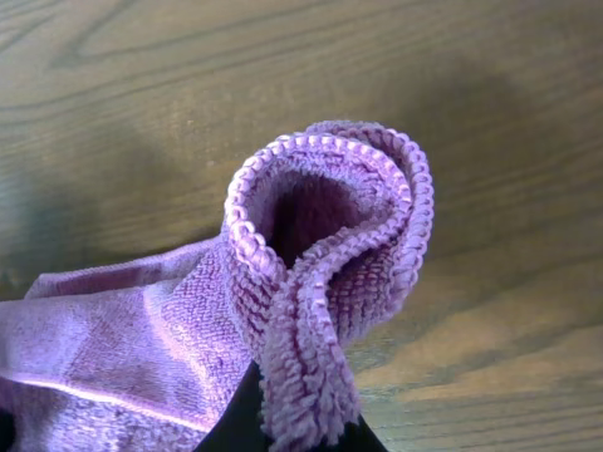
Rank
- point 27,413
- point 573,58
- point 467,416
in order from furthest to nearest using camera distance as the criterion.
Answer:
point 27,413 → point 573,58 → point 467,416

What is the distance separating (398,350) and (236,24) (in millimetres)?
210

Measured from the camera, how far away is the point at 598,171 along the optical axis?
0.585 ft

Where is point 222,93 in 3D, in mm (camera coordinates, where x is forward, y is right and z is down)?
(241, -47, -79)

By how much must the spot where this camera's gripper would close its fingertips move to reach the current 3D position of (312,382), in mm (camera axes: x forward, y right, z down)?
(-24, 5, -7)

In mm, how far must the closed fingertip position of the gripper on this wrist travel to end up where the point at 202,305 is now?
107

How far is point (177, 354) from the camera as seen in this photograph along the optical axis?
0.634 feet

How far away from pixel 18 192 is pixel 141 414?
176 millimetres

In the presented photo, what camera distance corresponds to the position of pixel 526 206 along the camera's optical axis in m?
0.183

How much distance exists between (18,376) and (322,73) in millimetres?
227

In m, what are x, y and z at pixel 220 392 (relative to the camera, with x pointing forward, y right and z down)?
(0.185, -0.037, 0.076)

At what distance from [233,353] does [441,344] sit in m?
0.092

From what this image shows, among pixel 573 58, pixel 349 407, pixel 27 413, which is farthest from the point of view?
pixel 27 413

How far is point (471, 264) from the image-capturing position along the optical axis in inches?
7.23

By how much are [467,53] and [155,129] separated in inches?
7.14

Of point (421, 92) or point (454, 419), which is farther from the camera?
point (421, 92)

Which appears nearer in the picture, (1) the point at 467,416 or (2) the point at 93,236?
(1) the point at 467,416

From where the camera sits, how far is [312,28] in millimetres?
235

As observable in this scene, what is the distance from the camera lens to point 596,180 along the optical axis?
0.178 m

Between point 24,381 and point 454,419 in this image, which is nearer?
point 454,419

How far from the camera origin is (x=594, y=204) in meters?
0.176

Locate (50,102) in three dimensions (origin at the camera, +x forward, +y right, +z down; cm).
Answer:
(27.9, -17.6, -8.7)

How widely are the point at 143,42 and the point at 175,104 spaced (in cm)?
5.9

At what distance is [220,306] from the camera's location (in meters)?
0.189

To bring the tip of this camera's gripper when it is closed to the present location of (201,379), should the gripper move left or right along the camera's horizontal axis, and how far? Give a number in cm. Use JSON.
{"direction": "left", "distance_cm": 4.4}

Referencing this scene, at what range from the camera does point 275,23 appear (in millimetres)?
243

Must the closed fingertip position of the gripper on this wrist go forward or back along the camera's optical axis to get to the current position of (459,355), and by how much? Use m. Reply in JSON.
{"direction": "forward", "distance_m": 0.082}
